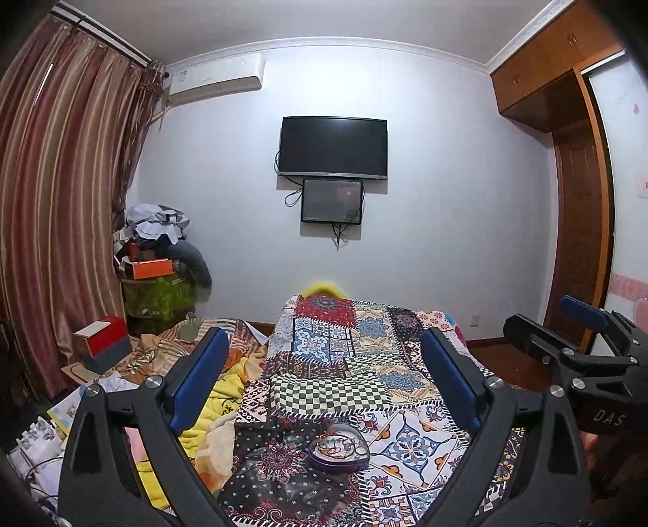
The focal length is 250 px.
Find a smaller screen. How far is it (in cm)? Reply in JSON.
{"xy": [332, 202], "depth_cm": 159.5}
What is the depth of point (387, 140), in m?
1.529
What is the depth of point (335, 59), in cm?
149.5
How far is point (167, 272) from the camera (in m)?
1.373
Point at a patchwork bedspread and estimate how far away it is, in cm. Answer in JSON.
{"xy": [348, 349], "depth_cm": 82.2}
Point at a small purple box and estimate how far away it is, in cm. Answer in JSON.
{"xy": [339, 453], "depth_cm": 31.8}
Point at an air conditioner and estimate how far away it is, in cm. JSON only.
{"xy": [215, 77], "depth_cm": 141.4}
